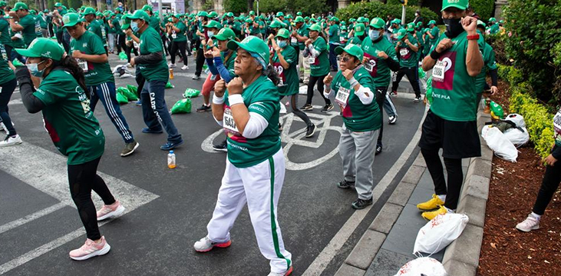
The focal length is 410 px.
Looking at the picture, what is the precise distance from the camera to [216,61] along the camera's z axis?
378 centimetres

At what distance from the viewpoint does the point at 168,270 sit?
3665 millimetres

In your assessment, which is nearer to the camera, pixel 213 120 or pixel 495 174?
pixel 495 174

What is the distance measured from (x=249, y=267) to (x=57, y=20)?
59.3ft

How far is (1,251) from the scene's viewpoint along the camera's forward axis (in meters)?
3.91

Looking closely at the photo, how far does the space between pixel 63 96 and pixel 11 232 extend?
179cm

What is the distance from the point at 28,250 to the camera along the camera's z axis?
395 centimetres

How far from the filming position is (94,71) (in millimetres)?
6389

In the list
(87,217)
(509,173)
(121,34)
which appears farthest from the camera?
(121,34)

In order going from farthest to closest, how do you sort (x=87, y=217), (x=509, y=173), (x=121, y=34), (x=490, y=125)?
1. (x=121, y=34)
2. (x=490, y=125)
3. (x=509, y=173)
4. (x=87, y=217)

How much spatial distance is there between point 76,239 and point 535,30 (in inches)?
293

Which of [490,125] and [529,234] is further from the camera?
[490,125]

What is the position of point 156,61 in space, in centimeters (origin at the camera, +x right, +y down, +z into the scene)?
(-198, -122, 660)

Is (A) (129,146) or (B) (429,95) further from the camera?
(A) (129,146)

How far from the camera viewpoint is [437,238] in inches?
144

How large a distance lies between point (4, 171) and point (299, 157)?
430 centimetres

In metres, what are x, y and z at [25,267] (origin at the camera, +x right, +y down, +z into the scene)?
(-2.27, 1.15, 3.69)

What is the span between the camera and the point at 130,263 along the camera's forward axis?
12.4ft

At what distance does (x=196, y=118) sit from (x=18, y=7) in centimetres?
661

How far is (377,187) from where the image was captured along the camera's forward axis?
5.47m

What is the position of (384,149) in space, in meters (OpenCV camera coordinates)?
(1.77, 0.20, 6.99)

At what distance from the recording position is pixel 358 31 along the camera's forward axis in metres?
8.83

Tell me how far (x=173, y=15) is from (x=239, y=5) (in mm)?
31627
